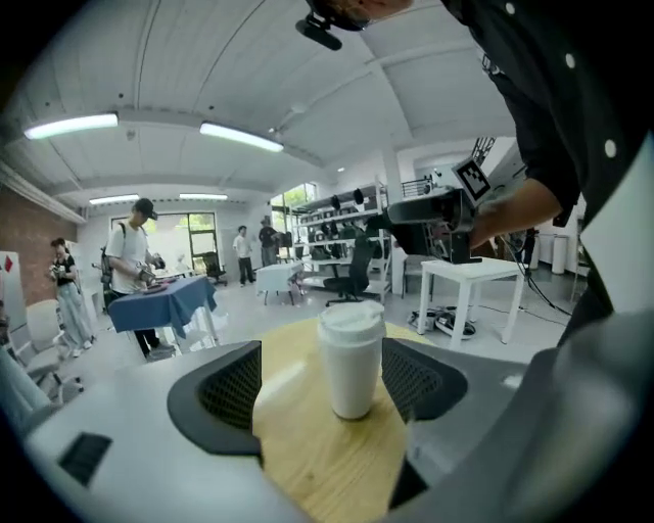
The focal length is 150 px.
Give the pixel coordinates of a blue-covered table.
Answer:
[165, 301]

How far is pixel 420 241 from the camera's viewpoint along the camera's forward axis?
238mm

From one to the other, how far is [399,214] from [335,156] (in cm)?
373.8

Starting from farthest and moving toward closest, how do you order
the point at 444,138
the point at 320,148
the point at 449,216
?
1. the point at 320,148
2. the point at 444,138
3. the point at 449,216

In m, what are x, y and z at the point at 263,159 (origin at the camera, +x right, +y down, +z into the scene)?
(-1.453, -2.362, 3.018)

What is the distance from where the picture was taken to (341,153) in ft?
9.866

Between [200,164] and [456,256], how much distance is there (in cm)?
439.1

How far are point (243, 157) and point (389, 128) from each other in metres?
2.988

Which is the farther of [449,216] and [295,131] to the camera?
[295,131]

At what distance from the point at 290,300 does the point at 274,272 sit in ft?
1.903

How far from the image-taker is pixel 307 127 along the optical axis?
210.3 centimetres

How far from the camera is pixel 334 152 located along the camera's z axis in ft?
9.904

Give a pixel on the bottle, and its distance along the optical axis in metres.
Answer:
(349, 359), 0.158 metres

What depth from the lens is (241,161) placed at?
9.564 feet

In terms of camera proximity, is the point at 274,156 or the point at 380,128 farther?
the point at 274,156

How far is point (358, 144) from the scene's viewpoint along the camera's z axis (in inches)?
105.44

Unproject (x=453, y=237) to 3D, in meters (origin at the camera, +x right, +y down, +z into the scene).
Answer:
(0.184, -0.037, 0.187)

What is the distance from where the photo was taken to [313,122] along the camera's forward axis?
1.980 m

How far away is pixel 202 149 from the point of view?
2075 mm
